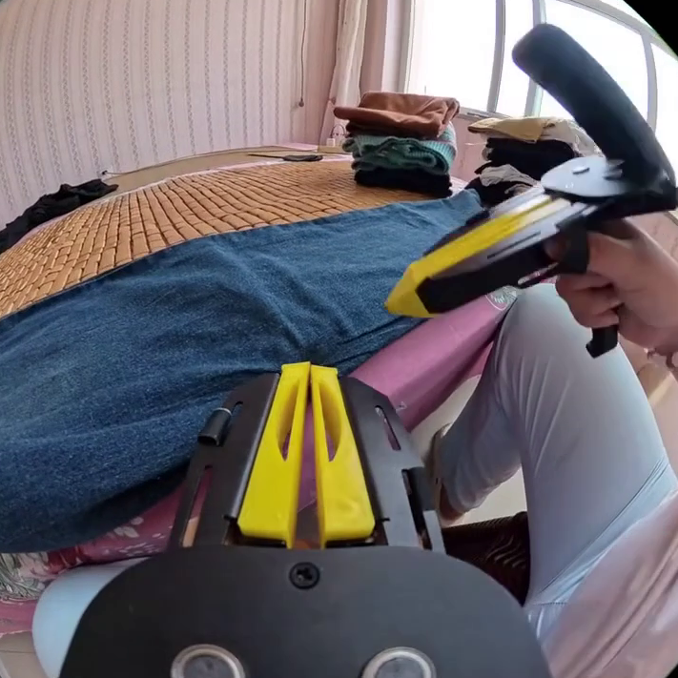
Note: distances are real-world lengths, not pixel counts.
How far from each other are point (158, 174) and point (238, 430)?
1596 millimetres

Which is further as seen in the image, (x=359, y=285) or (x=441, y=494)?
(x=441, y=494)

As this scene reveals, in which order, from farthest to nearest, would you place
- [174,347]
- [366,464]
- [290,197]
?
[290,197] → [174,347] → [366,464]

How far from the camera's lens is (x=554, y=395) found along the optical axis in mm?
293

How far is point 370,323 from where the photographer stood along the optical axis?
0.765 feet

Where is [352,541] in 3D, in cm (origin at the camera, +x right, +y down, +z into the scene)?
(0.5, 5.1, 5.7)

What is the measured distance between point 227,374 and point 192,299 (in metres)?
0.094

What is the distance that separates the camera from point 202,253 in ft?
0.894

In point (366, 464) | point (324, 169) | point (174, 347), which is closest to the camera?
point (366, 464)

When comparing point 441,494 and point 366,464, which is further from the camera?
point 441,494

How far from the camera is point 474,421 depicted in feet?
1.621

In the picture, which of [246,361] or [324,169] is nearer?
[246,361]

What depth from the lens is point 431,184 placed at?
2.293ft

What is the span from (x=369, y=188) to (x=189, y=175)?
71.5 cm

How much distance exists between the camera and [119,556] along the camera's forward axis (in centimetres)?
11.1

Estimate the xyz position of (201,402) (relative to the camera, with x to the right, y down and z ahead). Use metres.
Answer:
(-0.086, 0.039, 0.151)

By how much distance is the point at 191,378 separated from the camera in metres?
0.159

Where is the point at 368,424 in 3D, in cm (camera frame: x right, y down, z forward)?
(1.0, 2.9, 8.8)

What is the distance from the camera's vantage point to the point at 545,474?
26.8cm

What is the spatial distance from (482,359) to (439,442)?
34.7cm

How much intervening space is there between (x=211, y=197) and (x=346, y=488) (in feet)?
2.339

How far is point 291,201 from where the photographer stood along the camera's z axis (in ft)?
1.728

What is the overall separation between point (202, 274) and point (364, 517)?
0.260m
